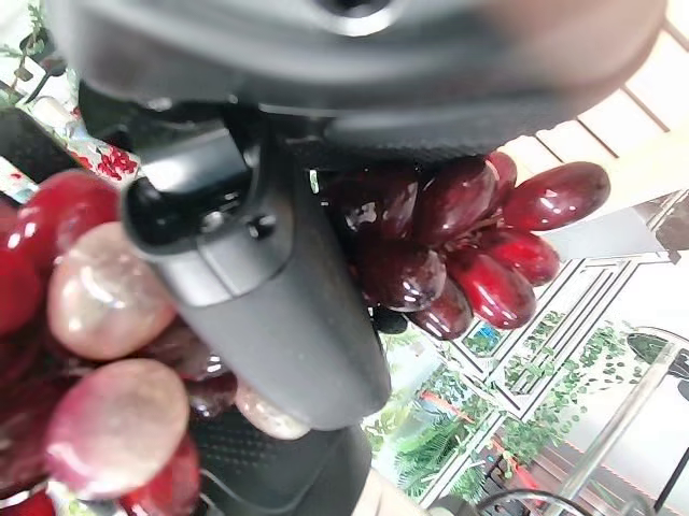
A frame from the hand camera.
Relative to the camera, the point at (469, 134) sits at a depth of 2.5 inches.
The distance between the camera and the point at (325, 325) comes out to 2.8 inches.
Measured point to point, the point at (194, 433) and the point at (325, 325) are 3.1 inches apart.
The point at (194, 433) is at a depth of 4.5 inches.
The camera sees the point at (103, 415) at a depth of 2.8 inches.
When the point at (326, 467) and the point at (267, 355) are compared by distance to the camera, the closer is the point at (267, 355).
